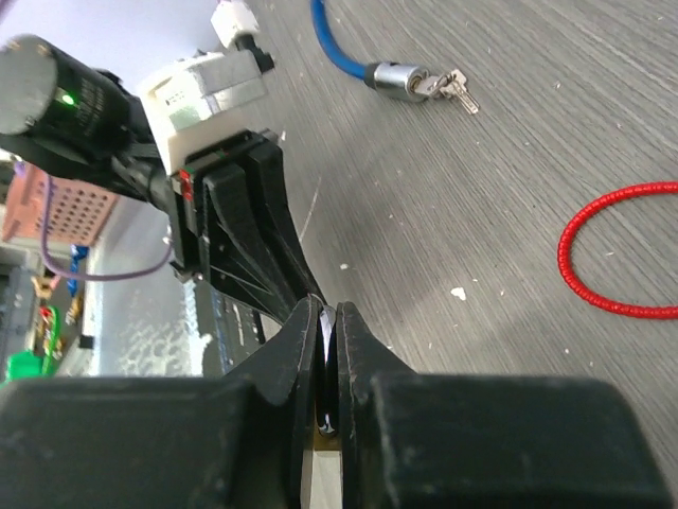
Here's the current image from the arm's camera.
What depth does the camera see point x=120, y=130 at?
25.3cm.
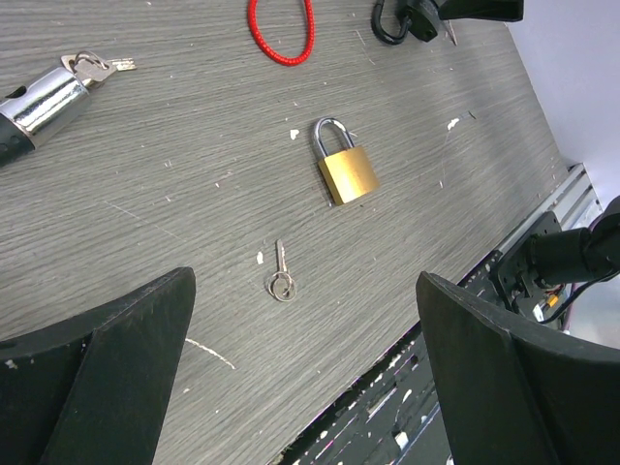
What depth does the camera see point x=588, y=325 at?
53.7cm.
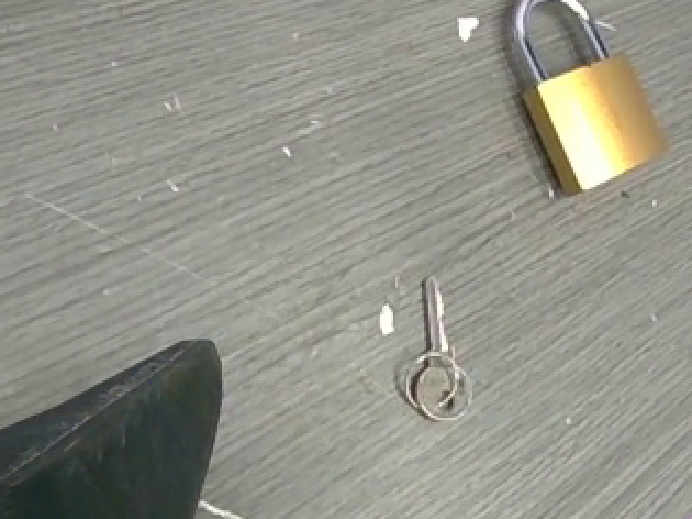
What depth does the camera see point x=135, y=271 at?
23.1cm.
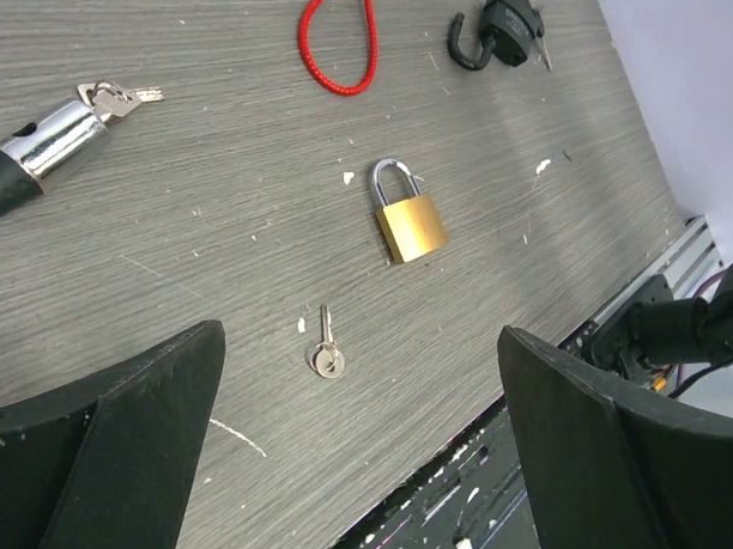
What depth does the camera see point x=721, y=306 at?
38.8cm.
